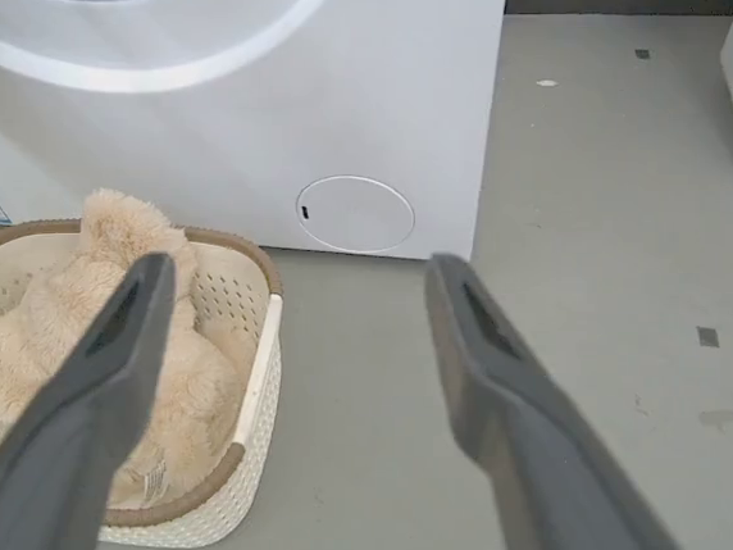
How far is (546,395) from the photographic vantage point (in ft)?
0.310

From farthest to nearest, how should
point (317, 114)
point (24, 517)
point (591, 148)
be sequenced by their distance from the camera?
point (591, 148)
point (317, 114)
point (24, 517)

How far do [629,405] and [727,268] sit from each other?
194 mm

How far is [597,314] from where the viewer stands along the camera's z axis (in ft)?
2.098

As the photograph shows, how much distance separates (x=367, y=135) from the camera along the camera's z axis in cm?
52.1

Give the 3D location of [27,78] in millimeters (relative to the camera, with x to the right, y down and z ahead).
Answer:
(-300, -174, 515)

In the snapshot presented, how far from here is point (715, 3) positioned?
90.8 centimetres

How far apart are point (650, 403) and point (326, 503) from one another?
0.292 metres

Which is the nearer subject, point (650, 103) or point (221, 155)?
point (221, 155)

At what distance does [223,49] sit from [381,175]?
172 mm

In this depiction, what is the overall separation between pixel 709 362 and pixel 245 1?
1.659 ft

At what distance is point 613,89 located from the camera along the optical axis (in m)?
0.842

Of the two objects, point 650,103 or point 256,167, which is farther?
point 650,103

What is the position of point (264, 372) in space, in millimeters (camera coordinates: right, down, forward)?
(-69, 64, 421)

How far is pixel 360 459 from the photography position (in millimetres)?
555

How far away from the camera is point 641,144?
0.779m

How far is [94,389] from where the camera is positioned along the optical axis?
0.259ft

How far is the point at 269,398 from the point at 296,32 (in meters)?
0.271

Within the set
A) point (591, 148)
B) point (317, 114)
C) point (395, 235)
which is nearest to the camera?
point (317, 114)

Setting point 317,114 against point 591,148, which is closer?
point 317,114

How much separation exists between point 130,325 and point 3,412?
0.481 m

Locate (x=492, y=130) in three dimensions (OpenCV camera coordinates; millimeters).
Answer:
(156, -184, 806)

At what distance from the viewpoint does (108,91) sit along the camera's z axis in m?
0.516
